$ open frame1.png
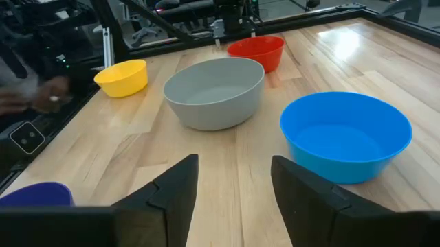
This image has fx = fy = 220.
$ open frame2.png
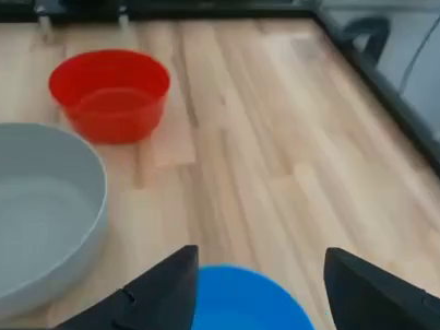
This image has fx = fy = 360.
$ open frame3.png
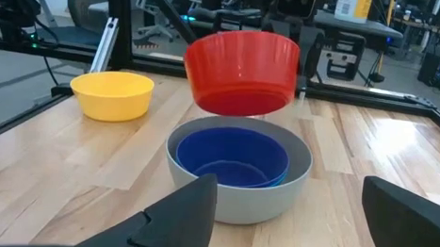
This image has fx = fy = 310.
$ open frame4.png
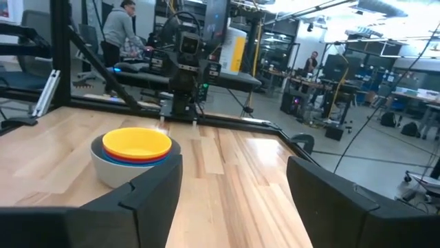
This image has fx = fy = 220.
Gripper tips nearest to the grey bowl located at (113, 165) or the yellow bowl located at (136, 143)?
The grey bowl, it's closer.
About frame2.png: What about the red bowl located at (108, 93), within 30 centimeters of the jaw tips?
No.
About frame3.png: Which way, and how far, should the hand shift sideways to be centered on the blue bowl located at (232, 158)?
Should be 5.4 centimeters left.
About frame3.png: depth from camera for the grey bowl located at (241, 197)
That's 27.8 centimeters.
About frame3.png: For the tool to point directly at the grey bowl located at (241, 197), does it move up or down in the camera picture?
Shift down, then it points at the grey bowl located at (241, 197).
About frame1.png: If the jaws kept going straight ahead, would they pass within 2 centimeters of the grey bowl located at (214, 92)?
No.
